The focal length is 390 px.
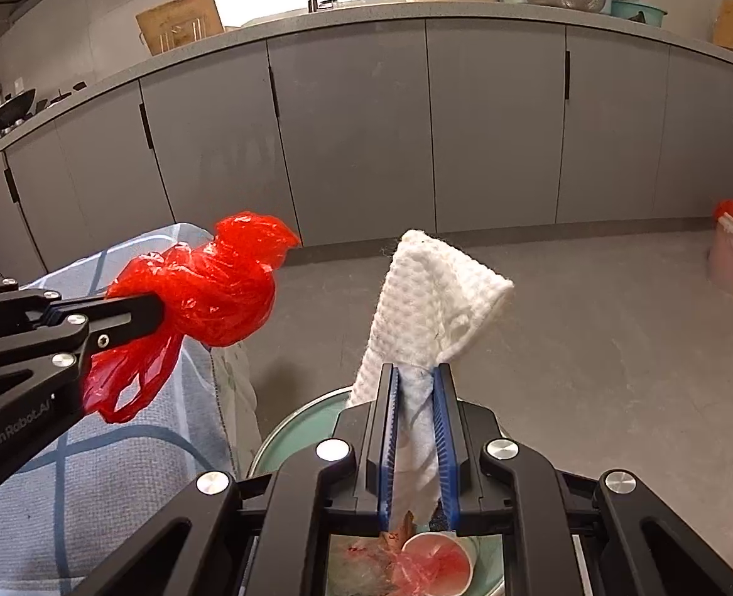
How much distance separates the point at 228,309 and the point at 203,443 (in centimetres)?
14.3

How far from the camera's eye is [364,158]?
3.442 ft

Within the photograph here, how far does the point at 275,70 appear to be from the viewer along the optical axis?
0.894 m

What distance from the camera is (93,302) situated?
12.0cm

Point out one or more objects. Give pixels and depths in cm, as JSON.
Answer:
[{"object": "pale green basin", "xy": [297, 427], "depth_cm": 32.3}, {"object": "white waffle cloth", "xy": [429, 314], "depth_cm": 12.4}]

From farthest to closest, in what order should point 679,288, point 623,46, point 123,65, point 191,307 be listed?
point 123,65, point 679,288, point 623,46, point 191,307

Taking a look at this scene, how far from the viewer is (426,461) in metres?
0.109

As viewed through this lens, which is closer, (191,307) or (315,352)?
(191,307)

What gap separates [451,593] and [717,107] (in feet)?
5.219

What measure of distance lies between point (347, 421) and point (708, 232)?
176.3 centimetres

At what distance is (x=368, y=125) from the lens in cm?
99.0

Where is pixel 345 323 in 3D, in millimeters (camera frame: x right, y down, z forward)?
(-56, 68, 1039)

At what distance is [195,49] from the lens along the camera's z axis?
839mm

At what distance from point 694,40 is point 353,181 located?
1.249 meters

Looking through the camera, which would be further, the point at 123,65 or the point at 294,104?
the point at 123,65

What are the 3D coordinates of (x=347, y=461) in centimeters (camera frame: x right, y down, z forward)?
(-0.5, 3.4, 7.6)

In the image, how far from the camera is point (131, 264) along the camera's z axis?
0.144 meters

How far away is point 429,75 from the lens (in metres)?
0.898
